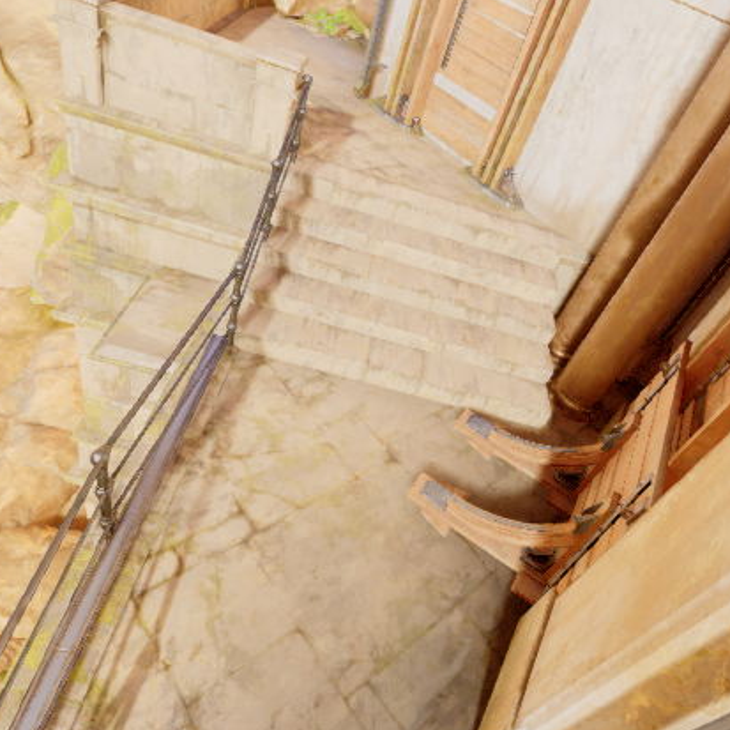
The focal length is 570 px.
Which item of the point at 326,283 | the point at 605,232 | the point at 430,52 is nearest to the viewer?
the point at 326,283

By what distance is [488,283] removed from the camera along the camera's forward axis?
657 cm

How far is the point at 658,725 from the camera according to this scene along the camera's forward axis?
2.50 meters

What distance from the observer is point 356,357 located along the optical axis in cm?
580

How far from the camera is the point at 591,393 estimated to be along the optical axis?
20.1 feet

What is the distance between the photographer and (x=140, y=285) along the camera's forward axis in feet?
24.7

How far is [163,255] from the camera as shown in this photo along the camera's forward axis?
25.1 ft

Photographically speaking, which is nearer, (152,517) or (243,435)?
(152,517)

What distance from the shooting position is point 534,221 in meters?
7.32

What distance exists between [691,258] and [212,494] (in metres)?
4.60

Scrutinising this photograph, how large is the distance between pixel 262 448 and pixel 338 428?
2.45 ft

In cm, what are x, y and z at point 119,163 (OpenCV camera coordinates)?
(-291, -242, 682)

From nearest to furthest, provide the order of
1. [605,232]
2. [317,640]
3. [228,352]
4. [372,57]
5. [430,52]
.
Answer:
[317,640] < [228,352] < [605,232] < [430,52] < [372,57]

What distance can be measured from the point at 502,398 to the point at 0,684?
456 cm

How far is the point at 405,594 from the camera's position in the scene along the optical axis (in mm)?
4428

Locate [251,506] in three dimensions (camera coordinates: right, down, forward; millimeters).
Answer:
(-890, 1118, 4644)

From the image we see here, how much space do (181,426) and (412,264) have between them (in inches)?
124

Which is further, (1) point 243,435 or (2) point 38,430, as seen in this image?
(2) point 38,430

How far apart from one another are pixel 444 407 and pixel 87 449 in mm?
7399

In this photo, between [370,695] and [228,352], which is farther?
[228,352]

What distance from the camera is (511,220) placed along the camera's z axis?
6.99 m

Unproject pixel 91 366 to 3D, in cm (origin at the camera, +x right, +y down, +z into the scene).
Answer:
(-428, 0, 918)

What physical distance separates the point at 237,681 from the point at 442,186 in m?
5.97
